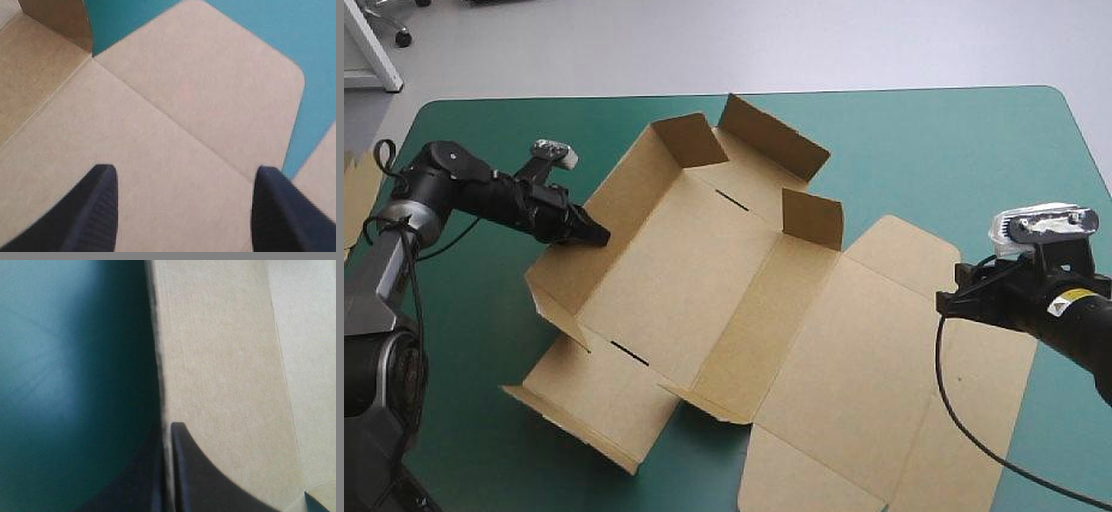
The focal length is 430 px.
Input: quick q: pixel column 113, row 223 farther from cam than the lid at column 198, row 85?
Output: No
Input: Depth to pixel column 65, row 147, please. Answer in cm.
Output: About 33.9cm
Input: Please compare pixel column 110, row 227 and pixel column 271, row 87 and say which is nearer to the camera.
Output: Pixel column 110, row 227
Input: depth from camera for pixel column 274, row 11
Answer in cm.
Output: About 39.2cm
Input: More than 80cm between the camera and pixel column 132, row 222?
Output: No
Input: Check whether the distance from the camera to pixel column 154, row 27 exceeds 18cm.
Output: Yes
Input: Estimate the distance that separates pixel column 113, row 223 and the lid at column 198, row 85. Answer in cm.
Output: About 26.0cm
